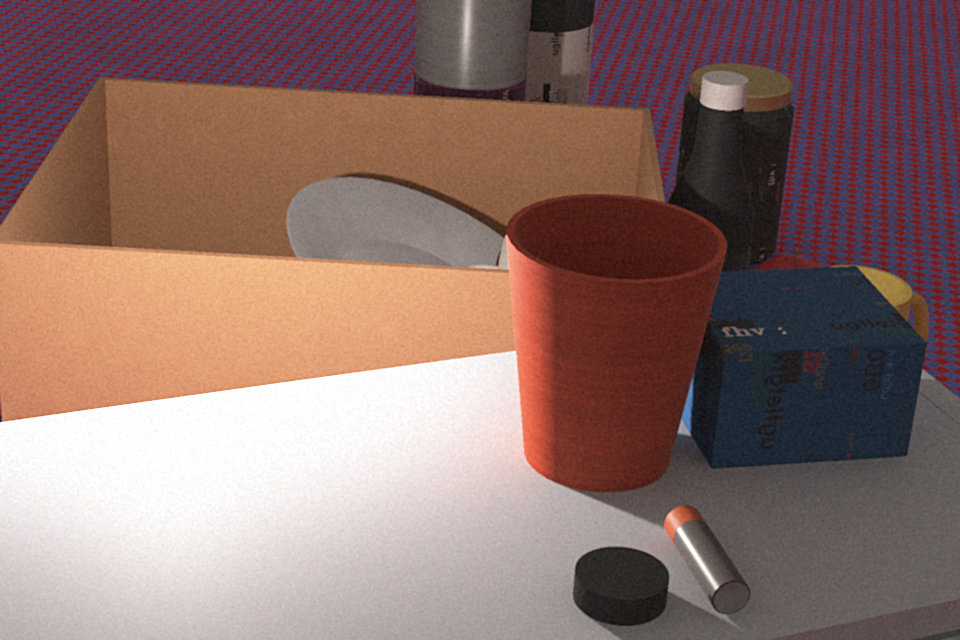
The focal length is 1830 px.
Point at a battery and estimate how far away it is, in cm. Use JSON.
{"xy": [707, 560], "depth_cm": 64.6}
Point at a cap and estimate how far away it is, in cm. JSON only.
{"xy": [620, 586], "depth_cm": 63.3}
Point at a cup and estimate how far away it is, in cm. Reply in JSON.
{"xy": [608, 332], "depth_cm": 66.8}
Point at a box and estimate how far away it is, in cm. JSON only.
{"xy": [803, 370], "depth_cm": 71.7}
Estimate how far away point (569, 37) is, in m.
1.542
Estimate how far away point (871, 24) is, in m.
2.147
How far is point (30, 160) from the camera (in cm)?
163.5
